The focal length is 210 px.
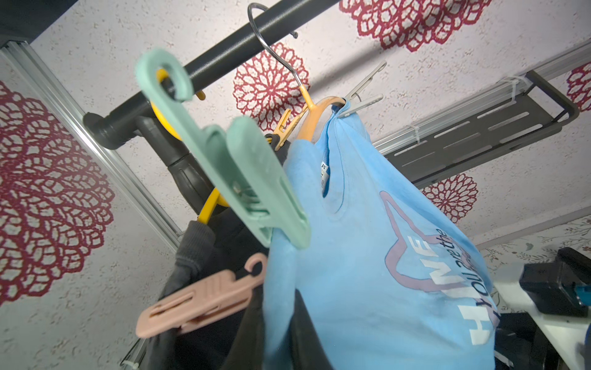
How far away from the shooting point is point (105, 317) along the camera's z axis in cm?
39.0

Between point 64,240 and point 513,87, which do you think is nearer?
point 64,240

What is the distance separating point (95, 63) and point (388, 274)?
63.7 cm

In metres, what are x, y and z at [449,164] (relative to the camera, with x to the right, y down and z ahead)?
(0.337, -0.035, 0.412)

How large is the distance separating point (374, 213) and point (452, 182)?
45.9 cm

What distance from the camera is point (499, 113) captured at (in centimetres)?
43.0

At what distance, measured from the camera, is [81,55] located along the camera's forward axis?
0.430 m

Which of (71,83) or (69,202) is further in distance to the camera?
(71,83)

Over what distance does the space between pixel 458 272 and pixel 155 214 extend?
0.627 metres

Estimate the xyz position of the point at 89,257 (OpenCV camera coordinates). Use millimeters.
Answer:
(-371, 135, 400)

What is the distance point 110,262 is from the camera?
431mm

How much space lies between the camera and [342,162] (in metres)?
0.259

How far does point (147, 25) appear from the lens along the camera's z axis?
15.79 inches

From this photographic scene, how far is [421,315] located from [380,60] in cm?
42.8

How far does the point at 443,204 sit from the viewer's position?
0.577 m

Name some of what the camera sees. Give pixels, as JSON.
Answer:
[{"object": "hanger", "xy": [319, 107]}, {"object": "whitish peg", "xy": [368, 104]}, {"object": "mint peg", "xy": [256, 179]}]

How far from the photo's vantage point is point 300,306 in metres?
0.079

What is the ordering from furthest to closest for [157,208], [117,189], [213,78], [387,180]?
[157,208]
[117,189]
[387,180]
[213,78]
